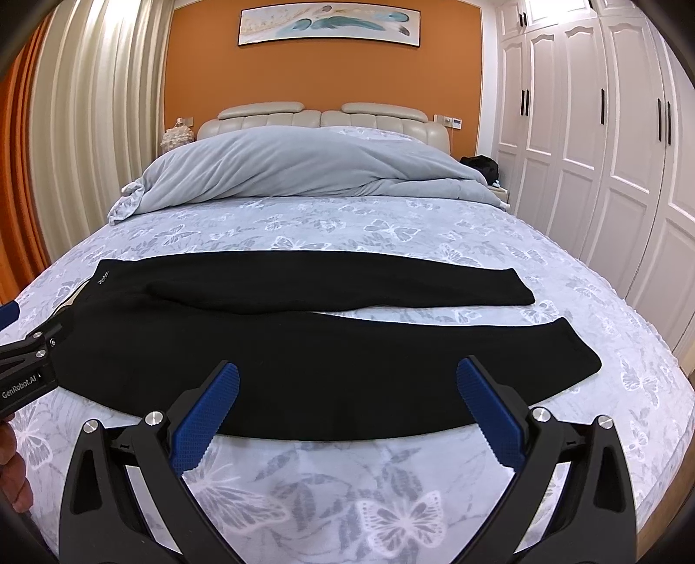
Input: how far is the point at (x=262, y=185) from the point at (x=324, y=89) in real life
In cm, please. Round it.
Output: 130 centimeters
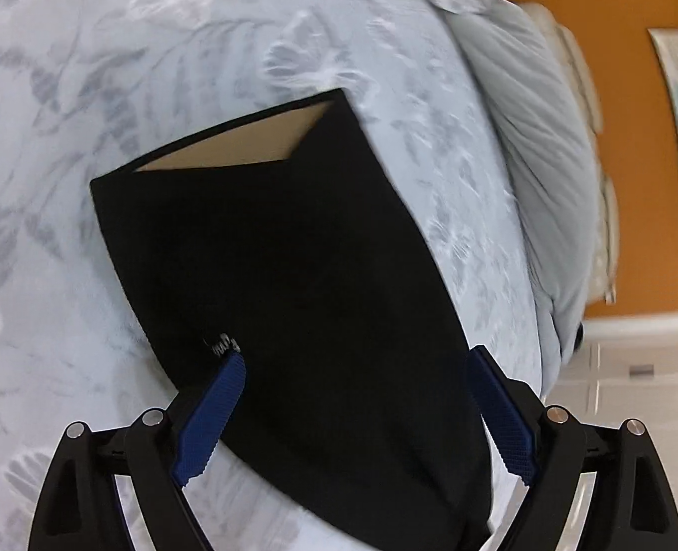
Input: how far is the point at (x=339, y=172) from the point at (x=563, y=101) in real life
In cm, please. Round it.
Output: 72 centimeters
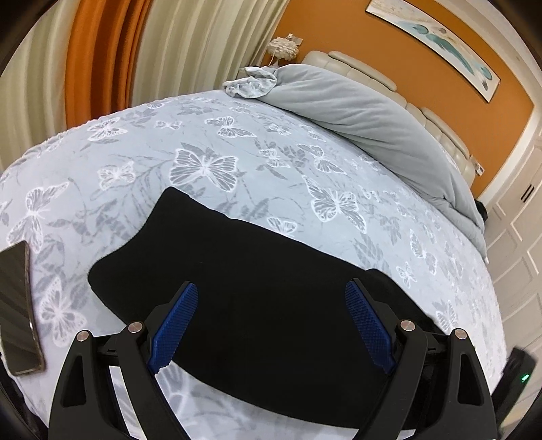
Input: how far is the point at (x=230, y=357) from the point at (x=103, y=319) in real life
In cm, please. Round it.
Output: 13 centimeters
